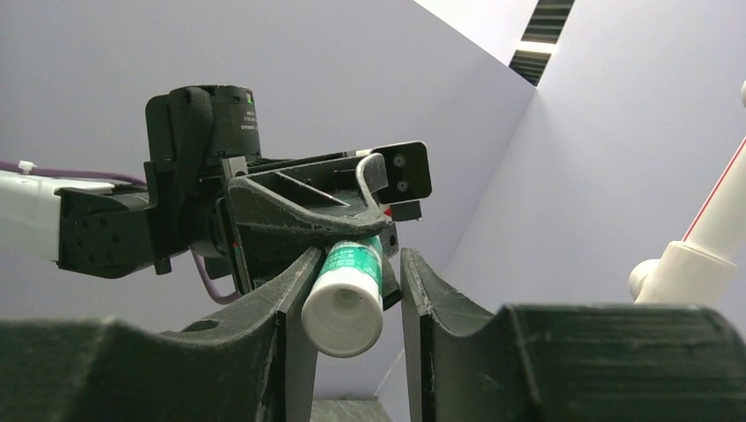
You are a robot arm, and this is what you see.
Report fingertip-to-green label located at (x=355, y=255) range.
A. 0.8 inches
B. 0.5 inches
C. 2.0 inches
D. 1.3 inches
D.

